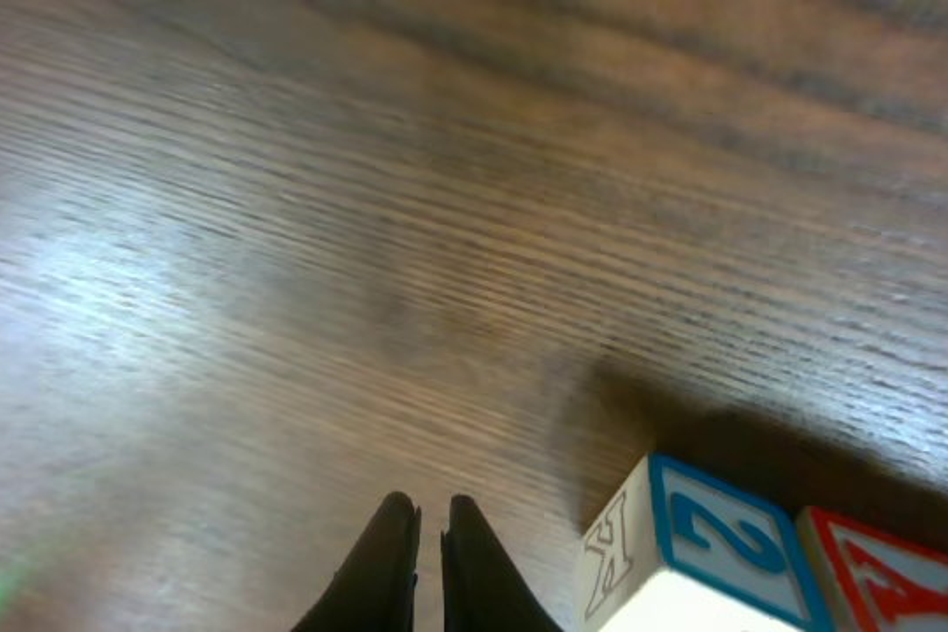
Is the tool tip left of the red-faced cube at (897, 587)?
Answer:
yes
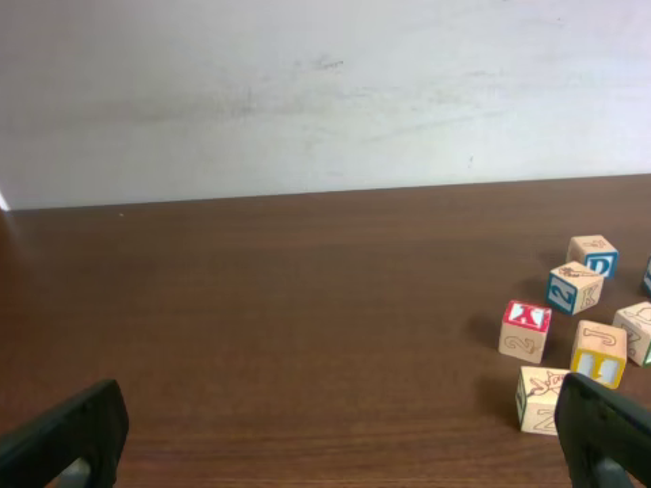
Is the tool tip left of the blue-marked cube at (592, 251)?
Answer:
yes
